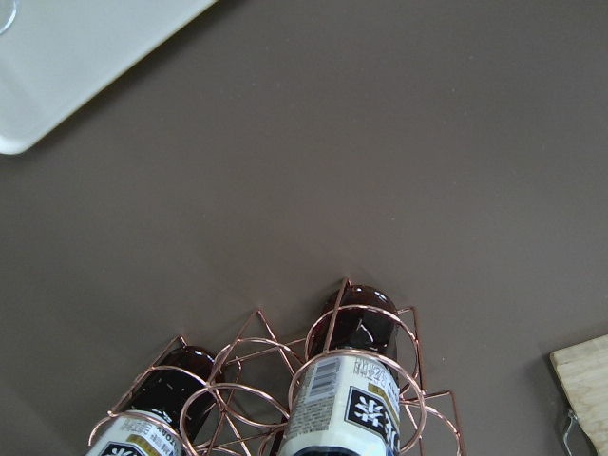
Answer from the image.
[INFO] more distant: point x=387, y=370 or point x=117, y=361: point x=117, y=361
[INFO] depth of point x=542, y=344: 14.6 in
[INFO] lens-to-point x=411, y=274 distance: 14.3 in
